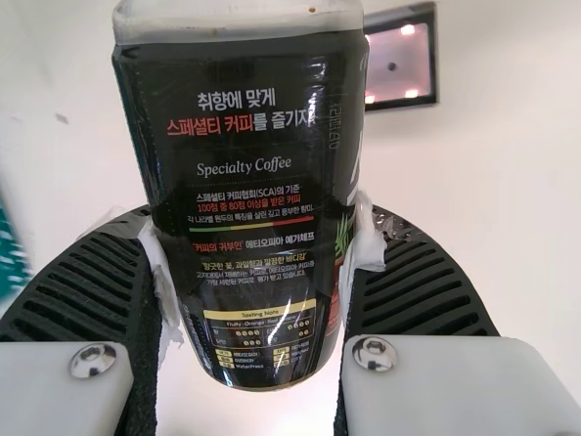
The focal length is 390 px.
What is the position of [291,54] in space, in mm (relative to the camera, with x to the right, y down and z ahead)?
(0, -32, 75)

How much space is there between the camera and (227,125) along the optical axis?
79 mm

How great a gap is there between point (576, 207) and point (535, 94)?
0.063m

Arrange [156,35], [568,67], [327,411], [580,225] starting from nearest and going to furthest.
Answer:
1. [156,35]
2. [568,67]
3. [580,225]
4. [327,411]

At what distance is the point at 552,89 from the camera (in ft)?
0.602

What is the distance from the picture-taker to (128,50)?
0.075 metres

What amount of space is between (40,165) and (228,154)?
345 mm

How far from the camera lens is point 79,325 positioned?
7.5 cm

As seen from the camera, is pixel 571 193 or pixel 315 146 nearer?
pixel 315 146

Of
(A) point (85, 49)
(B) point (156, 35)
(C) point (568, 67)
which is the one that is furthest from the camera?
(A) point (85, 49)

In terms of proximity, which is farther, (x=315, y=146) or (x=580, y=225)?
(x=580, y=225)

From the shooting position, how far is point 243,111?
3.06 inches

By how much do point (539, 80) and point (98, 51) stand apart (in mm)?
283

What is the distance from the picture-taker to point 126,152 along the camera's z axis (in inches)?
11.87

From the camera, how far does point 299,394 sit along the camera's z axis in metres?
0.326

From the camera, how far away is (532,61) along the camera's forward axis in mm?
182

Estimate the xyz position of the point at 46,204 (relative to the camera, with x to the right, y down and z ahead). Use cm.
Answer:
(-23.5, -1.3, 36.4)

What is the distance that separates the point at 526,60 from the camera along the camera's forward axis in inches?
7.21

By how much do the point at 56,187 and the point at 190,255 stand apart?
322mm

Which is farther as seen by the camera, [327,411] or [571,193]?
[327,411]

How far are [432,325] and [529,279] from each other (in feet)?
0.592

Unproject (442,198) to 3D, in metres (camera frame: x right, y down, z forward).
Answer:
(0.088, -0.011, 0.222)

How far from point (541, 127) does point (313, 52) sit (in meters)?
0.167
